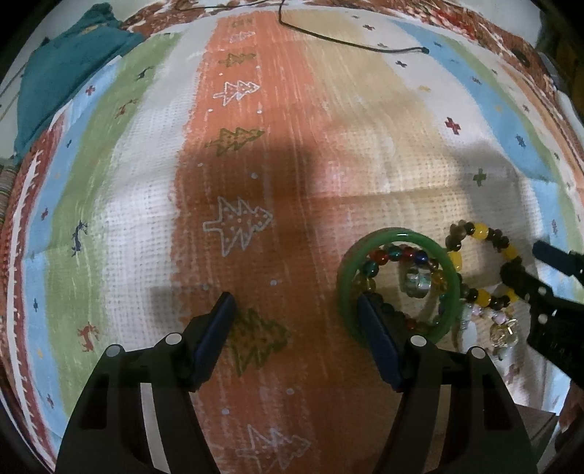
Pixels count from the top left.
**Question:** Nearer to camera: pixel (322, 222), or pixel (137, 363)?
**Answer:** pixel (137, 363)

**Question:** distance camera pixel (312, 296)
[mm]
**Answer:** 115

**Question:** Is pixel (311, 77) nearer the camera than pixel (427, 170) is?
**Answer:** no

